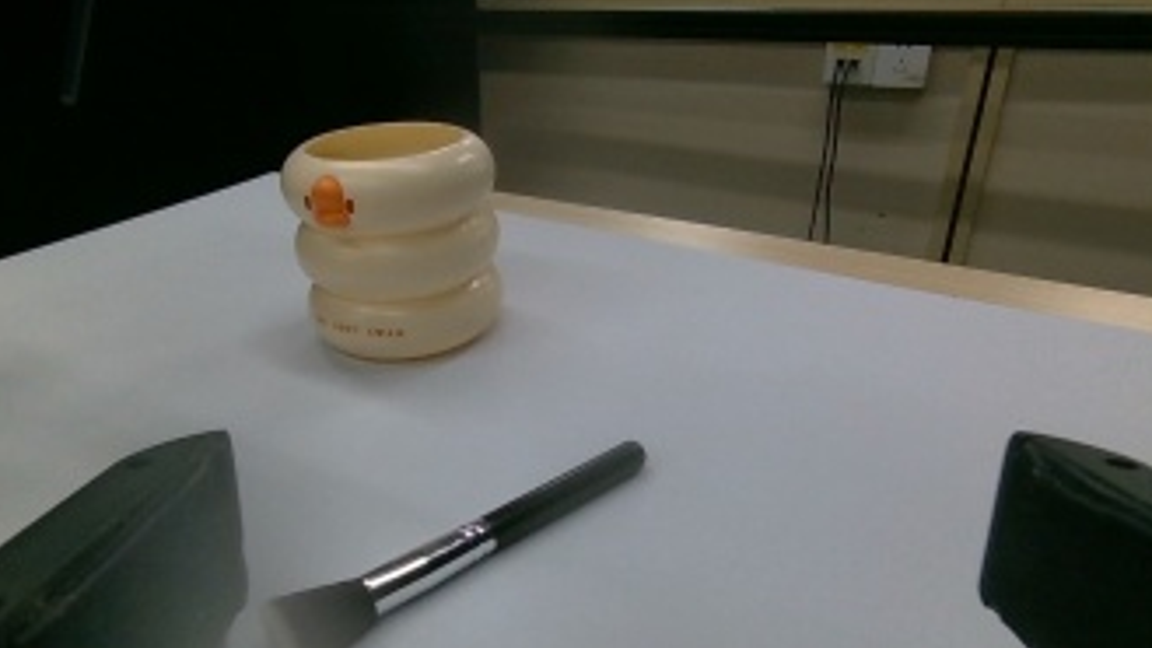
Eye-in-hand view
(1) If the camera wanted to lean toward the cup, which way would it lean, right or left?
a. left b. right
Solution: a. left
(2) The cup should sit in the middle of the final image. Adding canvas is not allowed, only trimming: which side, right or left?
a. right b. left
Solution: a. right
